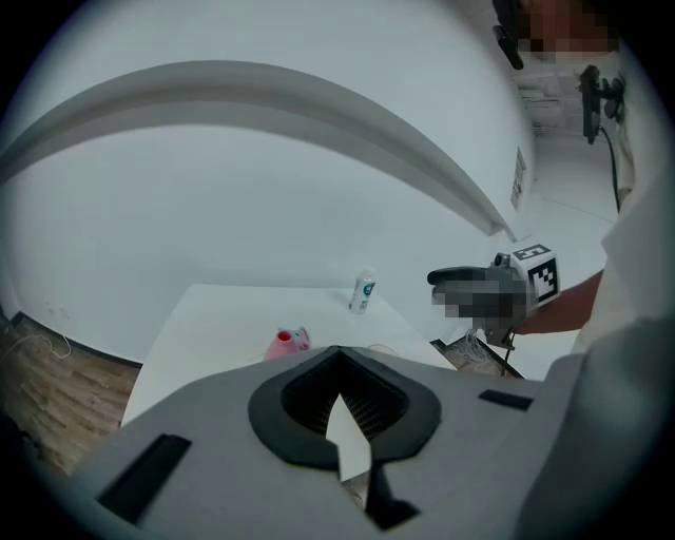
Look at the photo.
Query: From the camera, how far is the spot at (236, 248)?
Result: I'd say 54.6 centimeters.
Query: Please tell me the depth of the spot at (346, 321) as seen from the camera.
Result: Maybe 53.1 centimeters.
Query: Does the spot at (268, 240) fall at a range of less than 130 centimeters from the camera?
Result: yes
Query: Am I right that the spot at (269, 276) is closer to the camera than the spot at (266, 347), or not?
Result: no
